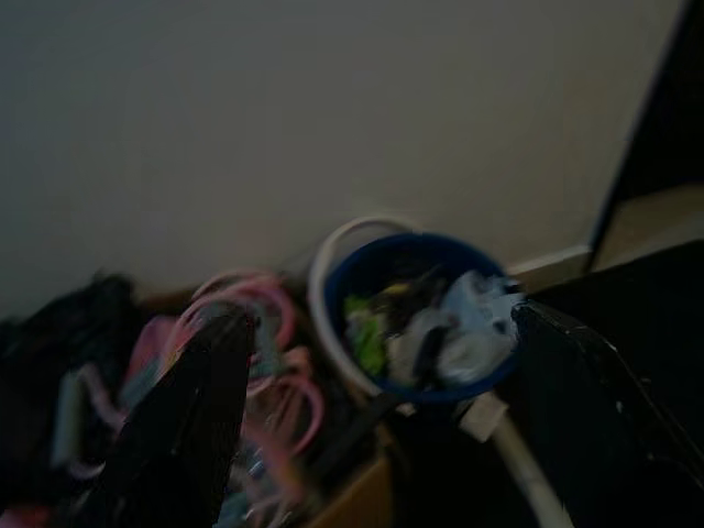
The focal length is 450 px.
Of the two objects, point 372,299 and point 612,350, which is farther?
point 372,299

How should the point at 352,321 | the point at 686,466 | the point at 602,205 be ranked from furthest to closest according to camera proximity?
1. the point at 602,205
2. the point at 352,321
3. the point at 686,466

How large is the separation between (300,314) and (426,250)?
24.5 cm

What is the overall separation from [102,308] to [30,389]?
13.5 centimetres

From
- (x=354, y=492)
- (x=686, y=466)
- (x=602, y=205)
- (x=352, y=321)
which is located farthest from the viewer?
(x=602, y=205)

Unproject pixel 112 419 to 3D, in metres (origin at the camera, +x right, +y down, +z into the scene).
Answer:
(-0.288, 0.184, 0.529)

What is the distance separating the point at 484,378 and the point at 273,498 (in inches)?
12.13

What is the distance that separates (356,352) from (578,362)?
56.0 cm

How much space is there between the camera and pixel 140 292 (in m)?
0.70

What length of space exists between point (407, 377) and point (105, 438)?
0.40 meters

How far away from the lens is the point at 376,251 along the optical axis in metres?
0.74

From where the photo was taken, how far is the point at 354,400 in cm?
58.6

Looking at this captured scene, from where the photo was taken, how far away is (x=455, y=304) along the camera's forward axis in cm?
71.9

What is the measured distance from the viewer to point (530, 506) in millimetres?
756

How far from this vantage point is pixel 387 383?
614 millimetres

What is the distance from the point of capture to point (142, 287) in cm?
69.5

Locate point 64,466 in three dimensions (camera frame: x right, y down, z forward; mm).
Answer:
(-343, 238, 525)

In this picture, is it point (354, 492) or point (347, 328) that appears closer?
point (354, 492)

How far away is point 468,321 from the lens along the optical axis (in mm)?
689

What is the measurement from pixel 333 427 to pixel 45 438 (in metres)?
0.34

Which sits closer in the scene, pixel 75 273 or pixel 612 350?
pixel 612 350

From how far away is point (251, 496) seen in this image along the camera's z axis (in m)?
0.49

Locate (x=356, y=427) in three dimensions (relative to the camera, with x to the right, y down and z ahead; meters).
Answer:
(0.000, 0.195, 0.535)
